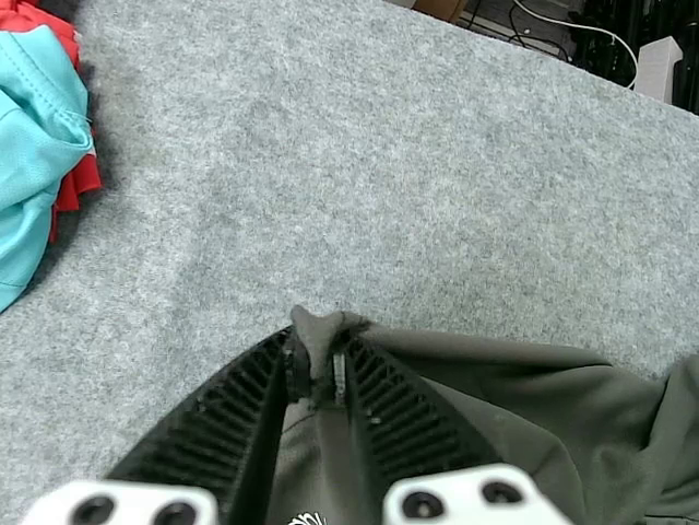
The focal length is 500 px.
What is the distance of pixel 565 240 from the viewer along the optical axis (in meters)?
0.307

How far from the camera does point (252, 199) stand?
0.288 m

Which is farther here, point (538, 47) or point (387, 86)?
point (538, 47)

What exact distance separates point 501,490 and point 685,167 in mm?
336

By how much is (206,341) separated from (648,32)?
113.3 cm

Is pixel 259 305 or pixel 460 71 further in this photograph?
pixel 460 71

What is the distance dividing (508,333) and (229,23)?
253mm

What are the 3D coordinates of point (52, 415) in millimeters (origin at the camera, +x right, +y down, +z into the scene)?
(-143, 78, 250)

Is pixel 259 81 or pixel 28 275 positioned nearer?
pixel 28 275

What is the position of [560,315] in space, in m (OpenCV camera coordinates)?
(0.132, 0.034, 0.294)

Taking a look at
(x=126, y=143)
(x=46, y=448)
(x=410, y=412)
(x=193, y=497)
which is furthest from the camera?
(x=126, y=143)

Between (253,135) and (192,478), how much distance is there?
24.3 centimetres

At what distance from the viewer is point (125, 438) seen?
252 millimetres

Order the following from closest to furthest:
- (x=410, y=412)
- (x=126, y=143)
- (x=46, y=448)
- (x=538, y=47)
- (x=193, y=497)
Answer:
(x=193, y=497) < (x=410, y=412) < (x=46, y=448) < (x=126, y=143) < (x=538, y=47)

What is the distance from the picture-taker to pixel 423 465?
87 millimetres

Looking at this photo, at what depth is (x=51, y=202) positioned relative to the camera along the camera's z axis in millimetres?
247

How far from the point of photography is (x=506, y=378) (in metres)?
0.253

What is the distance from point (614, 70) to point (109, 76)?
1064 mm

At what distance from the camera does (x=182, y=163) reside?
0.288 meters

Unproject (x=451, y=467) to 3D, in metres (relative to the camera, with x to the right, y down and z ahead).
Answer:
(0.020, 0.036, 0.086)

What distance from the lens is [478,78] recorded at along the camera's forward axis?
32.6 centimetres

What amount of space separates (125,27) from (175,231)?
0.133 metres

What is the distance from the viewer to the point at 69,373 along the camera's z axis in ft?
0.839
